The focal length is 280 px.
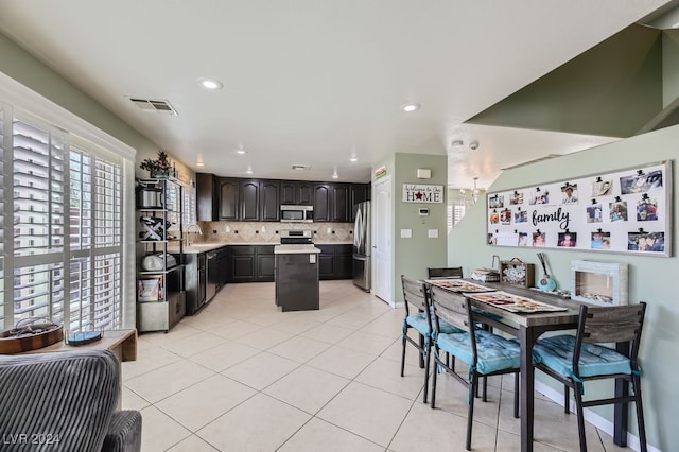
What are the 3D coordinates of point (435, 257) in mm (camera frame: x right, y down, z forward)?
(1556, 507, 4613)

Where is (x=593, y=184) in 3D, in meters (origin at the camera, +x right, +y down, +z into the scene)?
(1.72, -0.28, 1.93)

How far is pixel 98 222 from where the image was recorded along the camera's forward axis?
106 inches

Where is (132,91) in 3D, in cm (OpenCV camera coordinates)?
(-178, -115, 244)

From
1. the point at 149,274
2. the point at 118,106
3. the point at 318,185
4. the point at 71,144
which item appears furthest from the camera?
the point at 318,185

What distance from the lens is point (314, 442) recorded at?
1671mm

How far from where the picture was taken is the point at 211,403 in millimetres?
2049

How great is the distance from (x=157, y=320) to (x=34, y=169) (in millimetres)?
2107

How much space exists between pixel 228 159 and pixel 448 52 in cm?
405

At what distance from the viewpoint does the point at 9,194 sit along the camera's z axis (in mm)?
1704

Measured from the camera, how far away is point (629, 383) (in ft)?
5.41

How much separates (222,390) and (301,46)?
2.56 m

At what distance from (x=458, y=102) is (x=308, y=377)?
2.80 meters

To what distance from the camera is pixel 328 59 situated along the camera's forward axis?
200 cm

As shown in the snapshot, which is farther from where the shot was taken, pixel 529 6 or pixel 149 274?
pixel 149 274

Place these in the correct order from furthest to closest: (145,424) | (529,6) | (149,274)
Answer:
(149,274), (145,424), (529,6)

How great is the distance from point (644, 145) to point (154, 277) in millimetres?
4482

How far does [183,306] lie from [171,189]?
162cm

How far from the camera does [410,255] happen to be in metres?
4.52

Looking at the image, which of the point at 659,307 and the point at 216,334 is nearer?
the point at 659,307

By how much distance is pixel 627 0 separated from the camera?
1.44m

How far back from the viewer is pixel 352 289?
19.5 feet

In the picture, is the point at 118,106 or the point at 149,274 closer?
the point at 118,106
